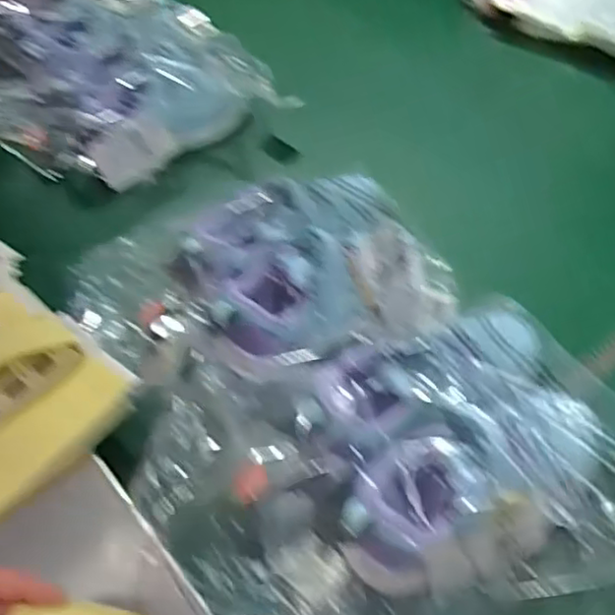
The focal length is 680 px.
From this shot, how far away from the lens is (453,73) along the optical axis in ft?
2.999

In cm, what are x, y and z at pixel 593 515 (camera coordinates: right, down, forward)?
(16.7, 12.1, 39.0)

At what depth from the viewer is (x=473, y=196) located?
0.840m

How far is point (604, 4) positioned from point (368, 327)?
601 mm

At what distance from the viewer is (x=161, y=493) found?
427 millimetres

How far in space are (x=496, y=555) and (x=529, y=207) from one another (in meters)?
0.529

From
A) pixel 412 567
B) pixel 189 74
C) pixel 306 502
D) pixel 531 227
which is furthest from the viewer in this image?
pixel 531 227

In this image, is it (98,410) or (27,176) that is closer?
(98,410)

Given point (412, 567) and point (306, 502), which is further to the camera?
point (306, 502)

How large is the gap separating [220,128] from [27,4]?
0.828 ft

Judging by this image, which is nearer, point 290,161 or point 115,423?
point 115,423

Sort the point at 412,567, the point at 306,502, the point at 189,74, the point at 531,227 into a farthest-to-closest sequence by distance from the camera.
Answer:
the point at 531,227, the point at 189,74, the point at 306,502, the point at 412,567

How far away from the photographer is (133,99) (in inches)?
26.66

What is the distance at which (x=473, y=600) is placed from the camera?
39.9cm

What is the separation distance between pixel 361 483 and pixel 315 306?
5.99 inches

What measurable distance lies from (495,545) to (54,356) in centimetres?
32.8

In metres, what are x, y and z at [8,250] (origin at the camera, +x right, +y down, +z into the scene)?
(-0.249, -0.047, 0.568)

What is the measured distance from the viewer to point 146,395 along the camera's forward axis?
47.5 cm

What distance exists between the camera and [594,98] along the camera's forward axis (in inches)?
29.55

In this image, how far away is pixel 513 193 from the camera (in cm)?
82.2

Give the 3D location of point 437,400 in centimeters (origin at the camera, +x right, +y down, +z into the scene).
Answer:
(8.1, 5.8, 41.8)

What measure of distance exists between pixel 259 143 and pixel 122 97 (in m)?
0.150

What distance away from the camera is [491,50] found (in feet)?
2.842
